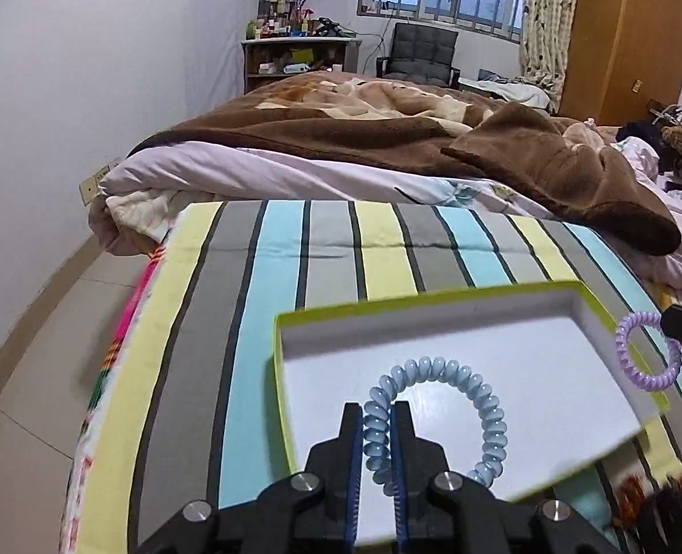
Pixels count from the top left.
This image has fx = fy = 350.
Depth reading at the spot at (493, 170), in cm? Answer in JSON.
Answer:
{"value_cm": 60.8}
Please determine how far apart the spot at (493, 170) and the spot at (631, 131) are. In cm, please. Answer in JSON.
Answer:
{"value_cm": 131.0}
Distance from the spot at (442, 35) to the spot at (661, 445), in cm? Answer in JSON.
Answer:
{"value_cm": 259.3}
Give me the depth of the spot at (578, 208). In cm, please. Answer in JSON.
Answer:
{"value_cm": 53.8}
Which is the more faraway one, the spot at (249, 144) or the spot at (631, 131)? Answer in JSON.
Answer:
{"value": "spot at (631, 131)"}
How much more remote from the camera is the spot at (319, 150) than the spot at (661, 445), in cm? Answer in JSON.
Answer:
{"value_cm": 48.4}
